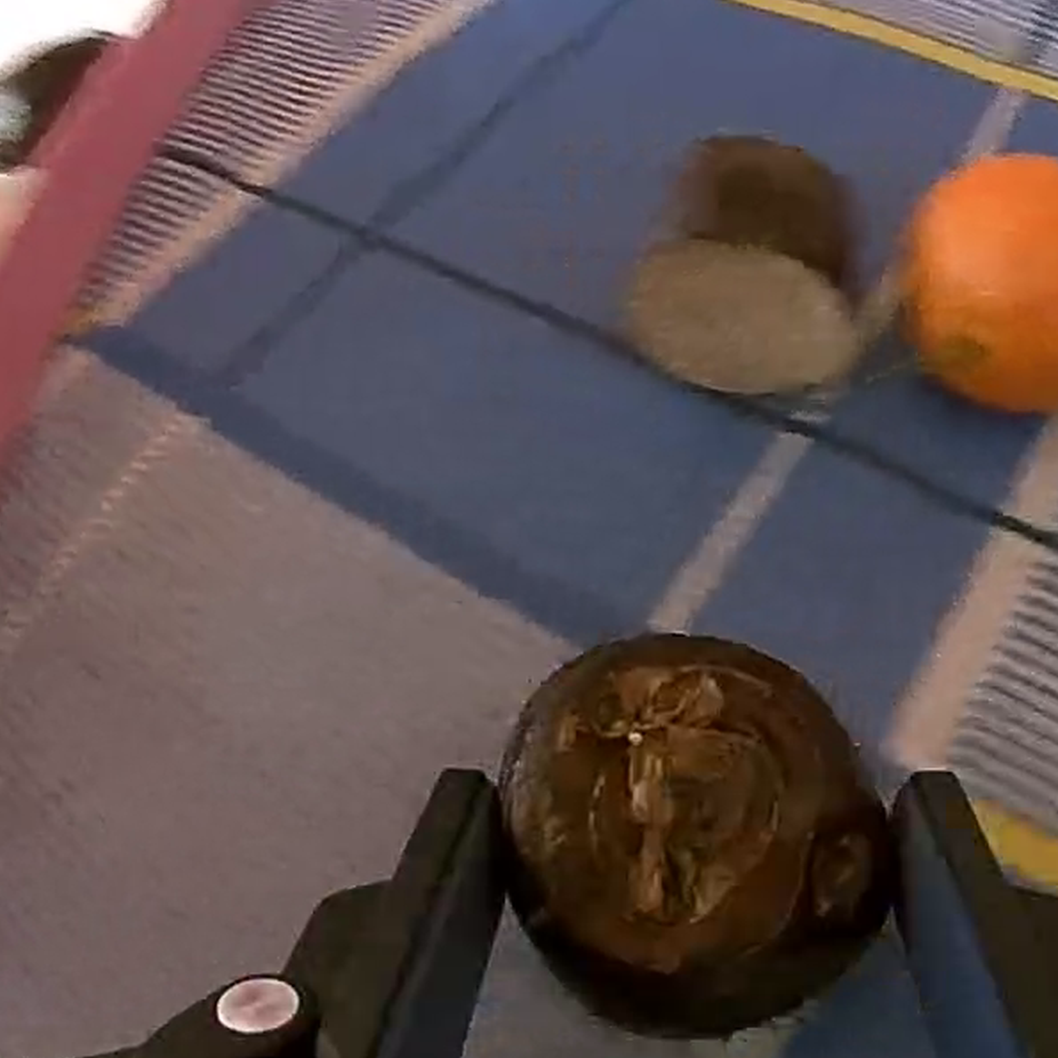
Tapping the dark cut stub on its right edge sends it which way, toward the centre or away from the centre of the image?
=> toward the centre
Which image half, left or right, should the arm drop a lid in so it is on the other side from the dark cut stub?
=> left
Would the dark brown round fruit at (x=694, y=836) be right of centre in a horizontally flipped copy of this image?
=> no
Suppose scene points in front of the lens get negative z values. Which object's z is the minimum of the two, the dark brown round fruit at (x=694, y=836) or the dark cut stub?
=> the dark cut stub
